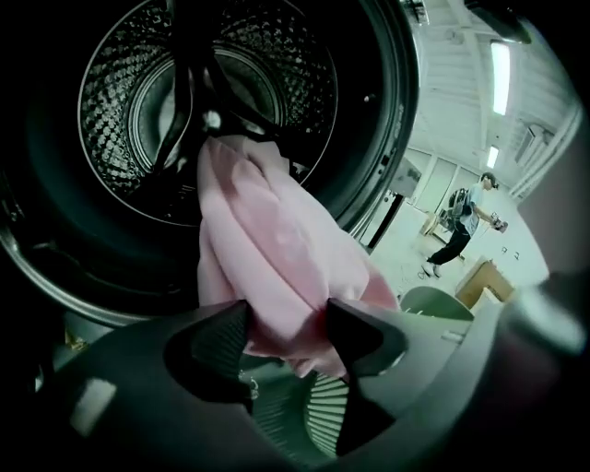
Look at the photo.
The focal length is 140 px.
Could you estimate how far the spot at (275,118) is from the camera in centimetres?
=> 43.5 cm.
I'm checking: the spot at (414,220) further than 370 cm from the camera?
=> No.
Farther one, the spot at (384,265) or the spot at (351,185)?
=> The spot at (384,265).
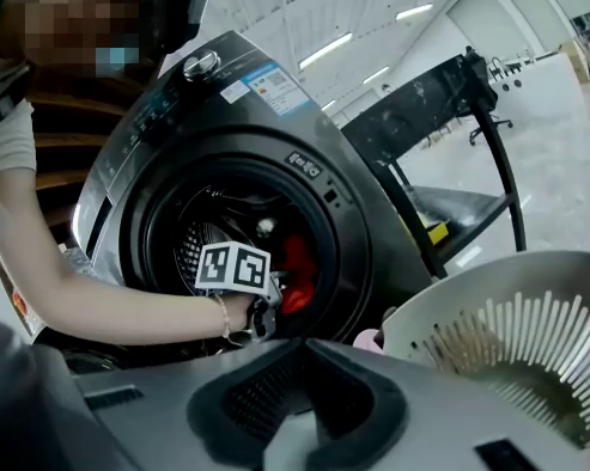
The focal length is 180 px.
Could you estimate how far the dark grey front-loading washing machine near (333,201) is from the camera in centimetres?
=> 29.2 cm.
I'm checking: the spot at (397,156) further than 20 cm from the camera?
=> Yes.
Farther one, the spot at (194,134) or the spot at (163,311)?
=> The spot at (194,134).
